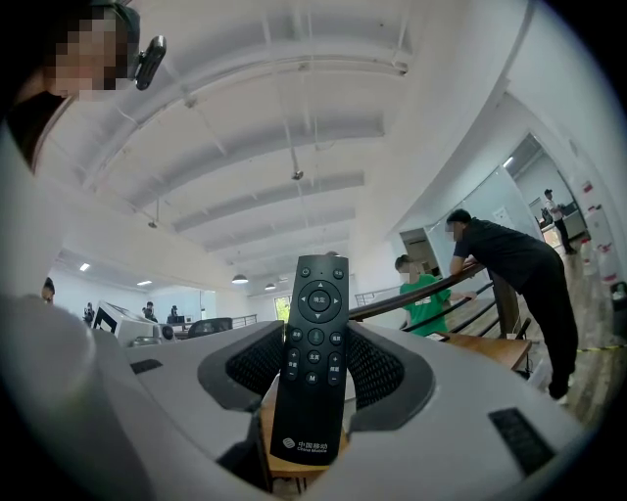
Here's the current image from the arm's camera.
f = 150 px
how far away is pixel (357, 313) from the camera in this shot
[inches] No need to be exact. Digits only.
33
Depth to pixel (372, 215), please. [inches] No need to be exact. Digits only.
138
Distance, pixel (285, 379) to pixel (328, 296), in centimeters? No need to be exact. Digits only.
7
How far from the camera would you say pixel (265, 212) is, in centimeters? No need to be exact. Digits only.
359
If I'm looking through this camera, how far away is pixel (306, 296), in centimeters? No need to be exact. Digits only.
11
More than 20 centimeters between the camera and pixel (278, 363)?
no
